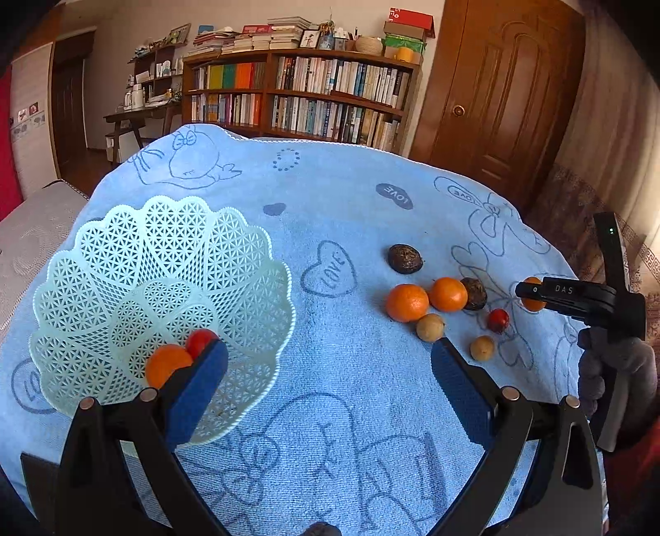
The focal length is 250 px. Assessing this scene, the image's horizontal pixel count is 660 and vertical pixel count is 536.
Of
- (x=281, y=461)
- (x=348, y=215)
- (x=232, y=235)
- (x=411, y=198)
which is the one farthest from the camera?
(x=411, y=198)

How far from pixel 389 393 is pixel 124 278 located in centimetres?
25.8

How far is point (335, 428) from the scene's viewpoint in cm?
15.3

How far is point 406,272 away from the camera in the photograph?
27.8 centimetres

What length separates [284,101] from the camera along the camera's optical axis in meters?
1.262

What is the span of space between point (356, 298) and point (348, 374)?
3.16 inches

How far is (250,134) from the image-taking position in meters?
1.464

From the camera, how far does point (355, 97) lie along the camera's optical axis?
1114 mm

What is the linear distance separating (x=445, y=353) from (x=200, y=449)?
15.7cm

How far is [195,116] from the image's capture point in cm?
151.8

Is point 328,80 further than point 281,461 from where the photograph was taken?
Yes

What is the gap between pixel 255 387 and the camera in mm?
133

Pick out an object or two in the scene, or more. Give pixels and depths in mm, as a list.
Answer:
- dark brown round fruit [474,292]: 250 mm

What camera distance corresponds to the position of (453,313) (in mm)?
250

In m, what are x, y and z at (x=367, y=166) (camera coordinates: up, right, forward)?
(0.207, 0.081, 0.472)

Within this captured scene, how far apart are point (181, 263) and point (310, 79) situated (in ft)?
4.616

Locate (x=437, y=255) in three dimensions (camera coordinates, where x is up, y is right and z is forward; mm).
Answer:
(19, 147, 317)

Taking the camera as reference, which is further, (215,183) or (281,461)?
(215,183)
